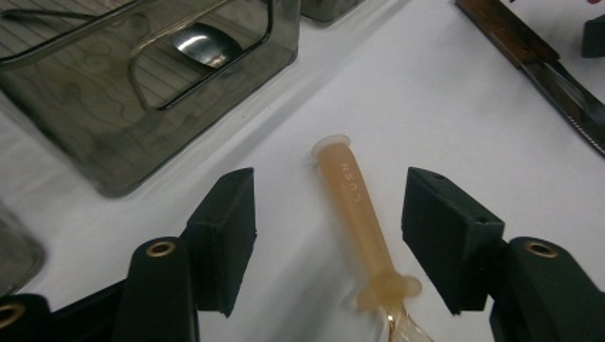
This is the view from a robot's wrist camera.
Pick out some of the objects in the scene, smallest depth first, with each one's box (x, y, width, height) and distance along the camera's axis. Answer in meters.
gray transparent plastic bin: [0, 0, 300, 197], 0.113 m
orange translucent handle utensil: [312, 135, 119, 206], 0.124 m
metal spoon: [0, 9, 243, 59], 0.201 m
knife with wooden handle: [457, 0, 148, 155], 0.231 m

